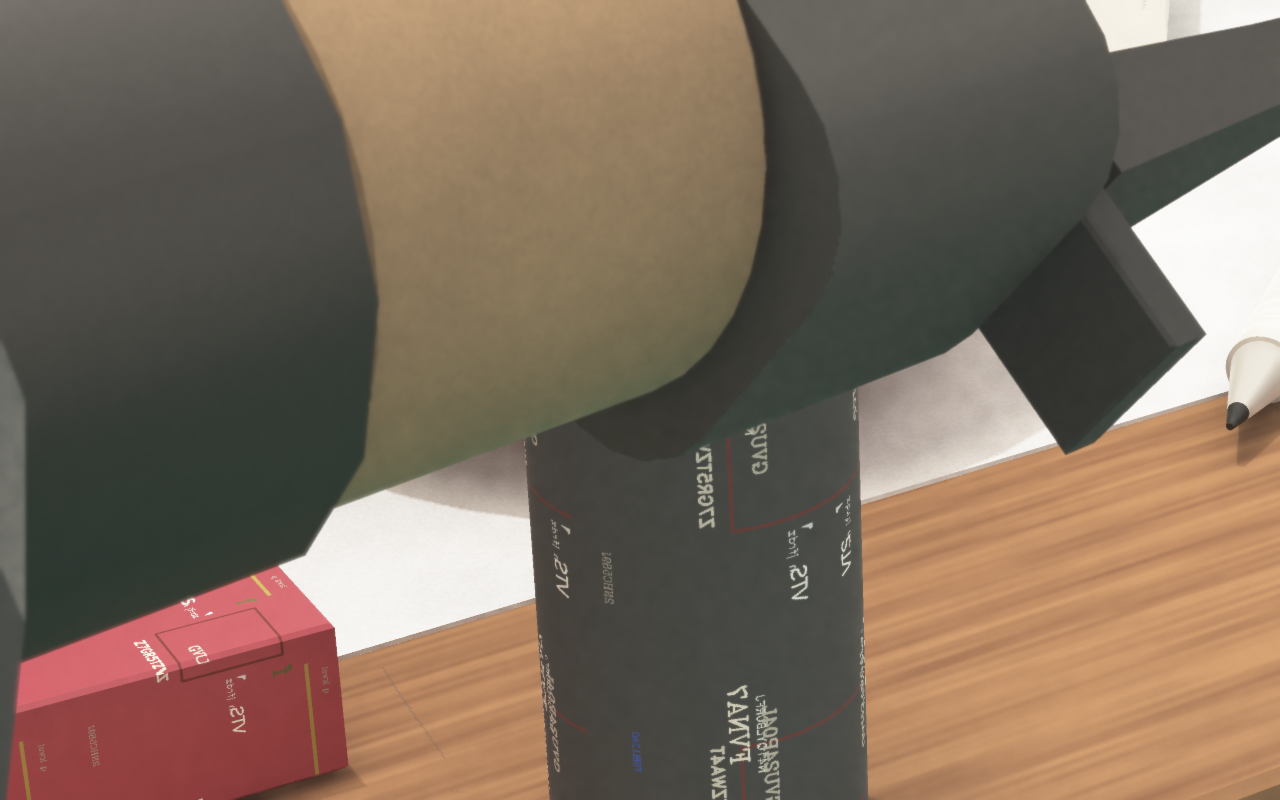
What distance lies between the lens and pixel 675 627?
0.518 meters

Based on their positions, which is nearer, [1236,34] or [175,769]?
[1236,34]

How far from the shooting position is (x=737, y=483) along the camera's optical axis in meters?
0.509

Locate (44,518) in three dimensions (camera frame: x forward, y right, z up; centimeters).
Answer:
(28.1, -5.0, -1.0)

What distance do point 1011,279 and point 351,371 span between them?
9.8 cm

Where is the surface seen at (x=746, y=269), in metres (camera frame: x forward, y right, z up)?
(0.337, 0.011, 0.013)

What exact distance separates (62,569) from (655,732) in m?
0.250

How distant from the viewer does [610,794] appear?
536 mm

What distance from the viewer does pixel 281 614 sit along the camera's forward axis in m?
0.583

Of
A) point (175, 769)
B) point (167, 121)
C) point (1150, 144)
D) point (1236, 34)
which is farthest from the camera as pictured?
point (175, 769)

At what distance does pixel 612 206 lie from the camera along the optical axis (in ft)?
1.047

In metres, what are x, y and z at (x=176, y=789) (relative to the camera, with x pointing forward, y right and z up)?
(0.576, -0.080, -0.067)

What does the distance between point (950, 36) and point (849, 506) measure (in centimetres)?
19.2

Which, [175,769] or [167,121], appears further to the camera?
[175,769]

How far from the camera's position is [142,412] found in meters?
0.283

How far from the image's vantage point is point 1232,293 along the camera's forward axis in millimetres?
766

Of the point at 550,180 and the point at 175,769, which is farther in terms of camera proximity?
the point at 175,769

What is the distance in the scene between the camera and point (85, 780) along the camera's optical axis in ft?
1.862

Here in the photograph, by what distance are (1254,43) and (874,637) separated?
0.805ft

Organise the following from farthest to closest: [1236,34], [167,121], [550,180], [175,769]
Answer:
[175,769] > [1236,34] > [550,180] > [167,121]

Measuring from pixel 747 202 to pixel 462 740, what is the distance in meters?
0.283

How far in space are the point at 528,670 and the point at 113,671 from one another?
8.8 centimetres

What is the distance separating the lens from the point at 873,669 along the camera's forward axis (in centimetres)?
61.7
